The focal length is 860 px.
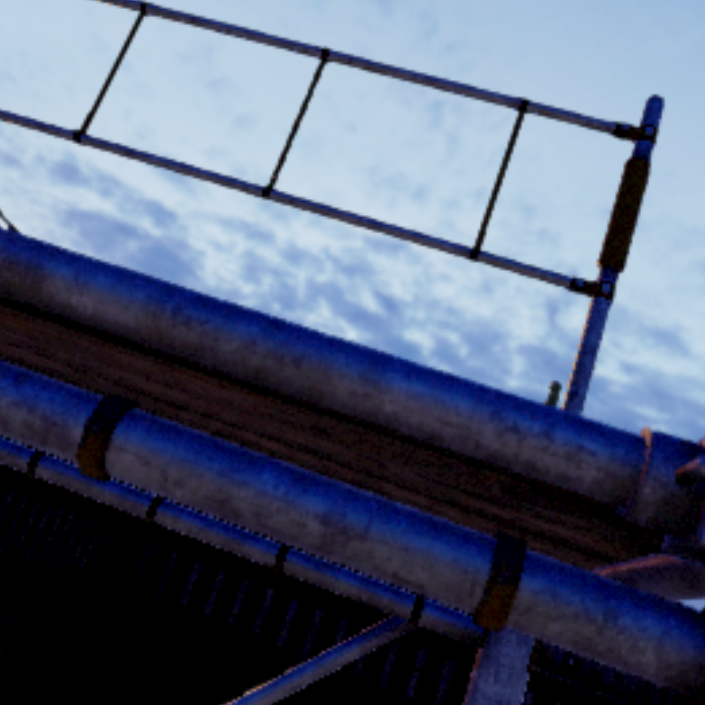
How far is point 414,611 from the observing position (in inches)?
83.3

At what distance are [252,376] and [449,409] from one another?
0.17 meters

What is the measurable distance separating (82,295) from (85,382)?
2.89 ft

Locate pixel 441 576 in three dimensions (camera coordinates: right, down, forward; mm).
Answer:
(67, 173, 693)

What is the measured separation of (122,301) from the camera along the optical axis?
762mm

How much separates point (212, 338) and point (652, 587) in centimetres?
70

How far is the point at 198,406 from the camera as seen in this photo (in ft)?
4.48

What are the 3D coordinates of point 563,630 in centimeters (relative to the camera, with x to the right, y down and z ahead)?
(16, 21, 68)

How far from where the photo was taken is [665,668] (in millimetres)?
674

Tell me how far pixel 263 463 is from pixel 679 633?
0.34 metres

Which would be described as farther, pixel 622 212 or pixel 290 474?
pixel 622 212

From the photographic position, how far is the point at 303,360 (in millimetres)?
742

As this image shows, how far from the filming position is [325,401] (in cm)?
75

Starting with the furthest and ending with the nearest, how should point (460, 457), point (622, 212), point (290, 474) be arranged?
point (622, 212) > point (460, 457) > point (290, 474)

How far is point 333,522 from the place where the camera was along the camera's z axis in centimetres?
70

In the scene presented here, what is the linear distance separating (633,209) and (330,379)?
1.88 metres

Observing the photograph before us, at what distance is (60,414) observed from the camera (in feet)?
2.40

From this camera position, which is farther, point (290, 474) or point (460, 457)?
point (460, 457)

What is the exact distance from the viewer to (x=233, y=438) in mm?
1590

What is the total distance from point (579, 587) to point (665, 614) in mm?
65

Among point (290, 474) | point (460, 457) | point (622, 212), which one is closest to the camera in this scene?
point (290, 474)

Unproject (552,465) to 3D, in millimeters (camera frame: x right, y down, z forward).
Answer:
(159, 90, 721)
